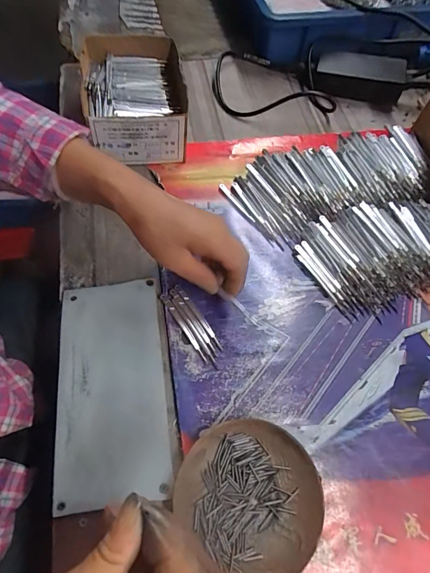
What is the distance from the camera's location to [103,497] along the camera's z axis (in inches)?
11.21

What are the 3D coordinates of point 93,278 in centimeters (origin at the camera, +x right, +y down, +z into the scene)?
(-12.9, -0.8, 37.8)

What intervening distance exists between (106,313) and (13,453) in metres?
0.190

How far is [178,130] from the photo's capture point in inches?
16.35

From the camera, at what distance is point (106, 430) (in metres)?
0.306

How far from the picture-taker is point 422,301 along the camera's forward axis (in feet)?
1.289

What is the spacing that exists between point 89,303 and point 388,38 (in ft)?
1.872

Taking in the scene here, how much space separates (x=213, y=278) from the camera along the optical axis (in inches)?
13.47

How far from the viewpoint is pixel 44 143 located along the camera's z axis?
1.035 feet

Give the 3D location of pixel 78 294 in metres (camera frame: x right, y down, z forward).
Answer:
(-0.138, 0.009, 0.359)

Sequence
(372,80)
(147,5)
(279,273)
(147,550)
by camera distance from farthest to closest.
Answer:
(147,5) > (372,80) > (279,273) > (147,550)

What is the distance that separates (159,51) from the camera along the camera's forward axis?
1.527 feet

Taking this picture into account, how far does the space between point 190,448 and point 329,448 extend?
0.412 ft

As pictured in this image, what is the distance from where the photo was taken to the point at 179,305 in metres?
0.367

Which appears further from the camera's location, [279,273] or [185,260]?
[279,273]

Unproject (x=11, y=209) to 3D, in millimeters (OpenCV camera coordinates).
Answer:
(-304, -115, 528)

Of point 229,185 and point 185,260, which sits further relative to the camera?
point 229,185

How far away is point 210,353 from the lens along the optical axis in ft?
1.146

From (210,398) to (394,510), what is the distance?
7.19 inches

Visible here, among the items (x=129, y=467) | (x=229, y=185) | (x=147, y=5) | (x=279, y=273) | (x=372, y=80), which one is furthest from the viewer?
(x=147, y=5)

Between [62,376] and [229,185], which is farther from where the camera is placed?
[229,185]

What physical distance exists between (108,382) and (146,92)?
0.372 metres

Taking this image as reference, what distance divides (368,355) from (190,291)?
0.642ft
